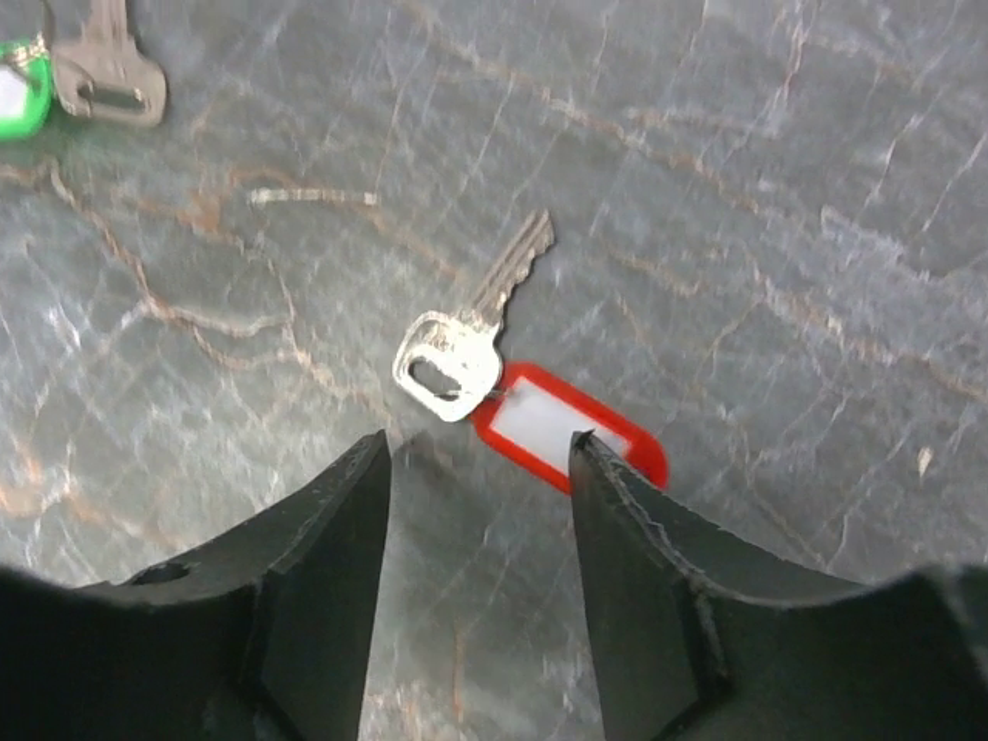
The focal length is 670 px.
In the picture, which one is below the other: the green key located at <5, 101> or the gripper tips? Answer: The gripper tips appear below the green key located at <5, 101> in the picture.
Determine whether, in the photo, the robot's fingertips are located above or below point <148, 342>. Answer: In the photo, the robot's fingertips are below point <148, 342>.
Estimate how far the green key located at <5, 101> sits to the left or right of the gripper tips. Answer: Approximately 124 millimeters left.
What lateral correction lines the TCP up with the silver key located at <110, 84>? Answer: 97 millimeters left or so.
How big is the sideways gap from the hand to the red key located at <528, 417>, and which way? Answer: About 12 millimeters right, I think.
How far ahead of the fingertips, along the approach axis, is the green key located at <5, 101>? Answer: Something like 82 millimeters.
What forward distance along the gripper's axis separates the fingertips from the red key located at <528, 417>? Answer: 9 millimeters in the pointing direction.
